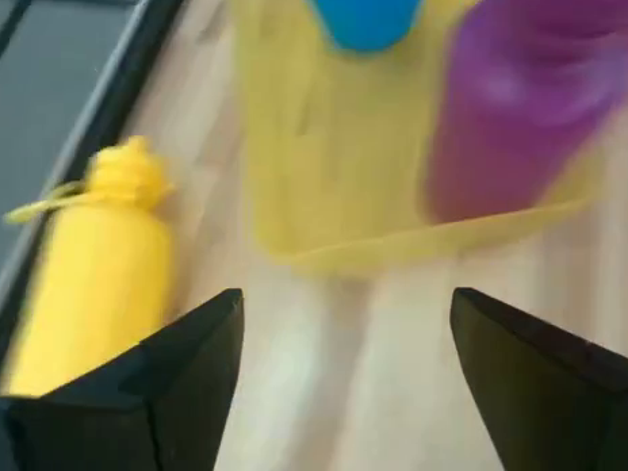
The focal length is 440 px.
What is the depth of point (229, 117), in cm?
34.7
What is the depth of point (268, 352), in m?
0.278
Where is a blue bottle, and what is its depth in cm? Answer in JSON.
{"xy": [364, 10], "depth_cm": 29.6}
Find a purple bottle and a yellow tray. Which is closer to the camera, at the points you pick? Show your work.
Purple bottle: at (539, 58), depth ≈ 15.0 cm
Yellow tray: at (341, 107), depth ≈ 33.4 cm
Comparison: 15.0 < 33.4
Closer: purple bottle
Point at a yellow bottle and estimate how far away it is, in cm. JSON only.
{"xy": [100, 287], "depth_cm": 24.4}
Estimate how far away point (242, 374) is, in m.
0.275
